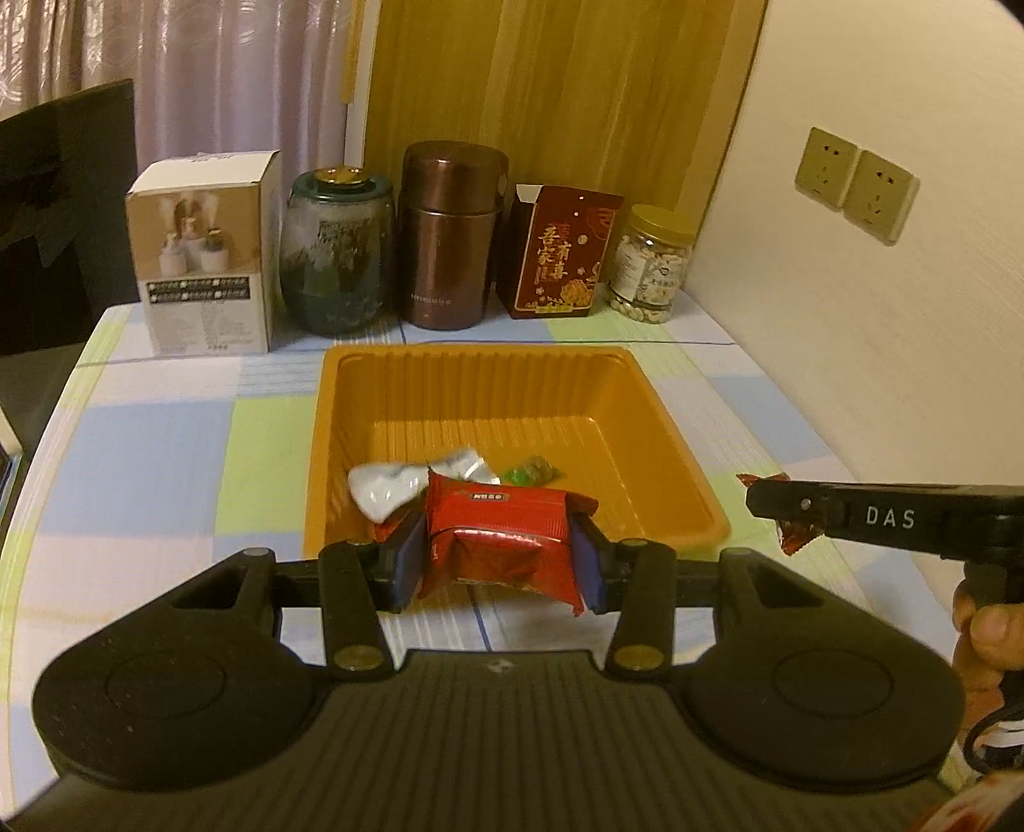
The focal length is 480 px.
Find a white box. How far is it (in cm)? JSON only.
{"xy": [204, 217], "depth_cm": 33.3}
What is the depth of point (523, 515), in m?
0.145
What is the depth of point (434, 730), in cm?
4.7
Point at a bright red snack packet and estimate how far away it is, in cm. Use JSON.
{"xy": [506, 536], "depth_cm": 13.9}
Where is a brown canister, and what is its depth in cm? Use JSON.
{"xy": [453, 183], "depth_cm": 43.0}
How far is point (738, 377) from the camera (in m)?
0.562
